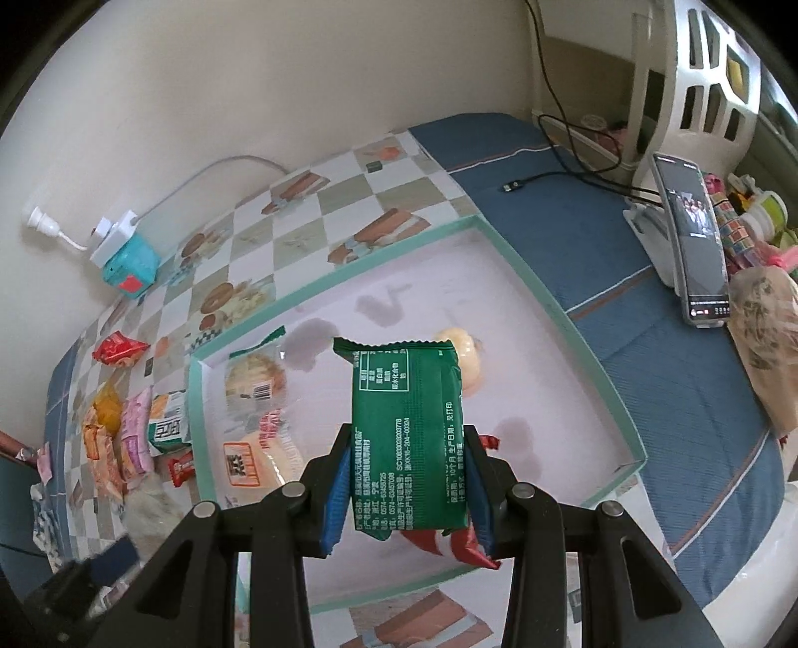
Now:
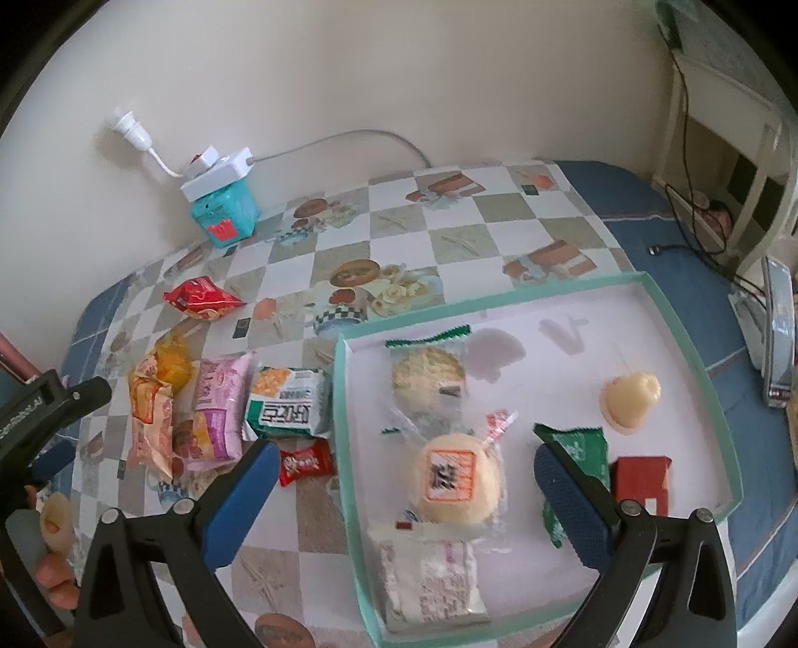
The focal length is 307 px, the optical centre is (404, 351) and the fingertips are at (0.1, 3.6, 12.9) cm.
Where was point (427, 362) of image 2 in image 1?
[247, 368]
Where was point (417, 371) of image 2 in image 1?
[240, 377]
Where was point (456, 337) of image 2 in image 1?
[280, 336]
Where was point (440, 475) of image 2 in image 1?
[233, 464]
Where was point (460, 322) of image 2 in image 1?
[281, 322]
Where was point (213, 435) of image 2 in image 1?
[131, 457]
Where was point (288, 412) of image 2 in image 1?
[169, 427]
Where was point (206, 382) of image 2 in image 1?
[123, 417]
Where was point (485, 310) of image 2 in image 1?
[299, 304]
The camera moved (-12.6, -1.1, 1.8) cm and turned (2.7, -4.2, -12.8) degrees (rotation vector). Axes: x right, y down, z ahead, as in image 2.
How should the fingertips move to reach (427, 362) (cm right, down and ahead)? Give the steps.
Match in image 1: (247, 368)
Lens distortion: too large to triangulate
Estimated depth ~ 21.3 cm
Right of the camera = (x - centre x) * depth / focal length = (427 - 404) * 21.3 / 307 = 1.6 cm
Down from the camera = (y - centre y) * depth / focal length = (362 - 351) * 21.3 / 307 = 0.8 cm
Offset = (right, down, depth) - fingertips = (1.6, 0.8, 21.3) - (0.1, 3.6, 12.9) = (1.5, -2.8, 8.4) cm
Is that point where the fingertips would close? no
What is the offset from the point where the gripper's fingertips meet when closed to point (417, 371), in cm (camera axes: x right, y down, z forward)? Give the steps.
Match in image 1: (240, 377)
Lens distortion: too large to triangulate
Estimated depth ~ 21.0 cm
Right of the camera = (x - centre x) * depth / focal length = (417 - 404) * 21.0 / 307 = 0.9 cm
Down from the camera = (y - centre y) * depth / focal length = (371 - 351) * 21.0 / 307 = 1.4 cm
Offset = (right, down, depth) - fingertips = (0.9, 1.4, 21.0) - (0.1, 3.6, 12.9) = (0.8, -2.2, 8.1) cm
Is that point where the fingertips would close? no
